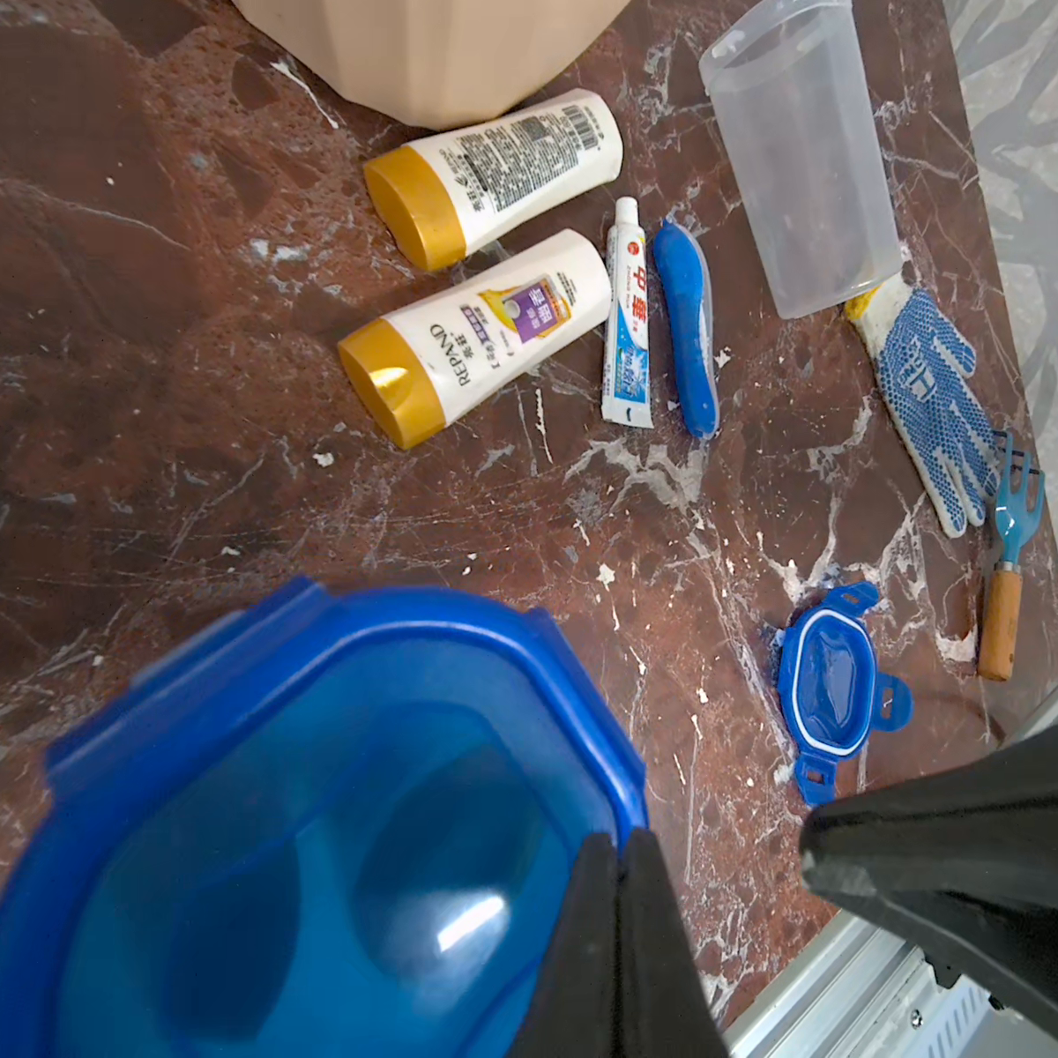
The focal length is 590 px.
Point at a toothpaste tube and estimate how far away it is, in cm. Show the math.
Location: (625, 406)
Opposite edges: (618, 199), (627, 424)
Apparent size = √((627 − 618)² + (424 − 199)²) = 225 px
True size ≈ 10.6 cm
Depth = focal length × true size ÷ apparent size = 590 × 10.6 ÷ 225 = 27.8 cm
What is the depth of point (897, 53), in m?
0.506
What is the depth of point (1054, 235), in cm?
59.9
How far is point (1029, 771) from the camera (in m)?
0.112
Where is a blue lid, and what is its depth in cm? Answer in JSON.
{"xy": [843, 699], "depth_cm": 36.7}
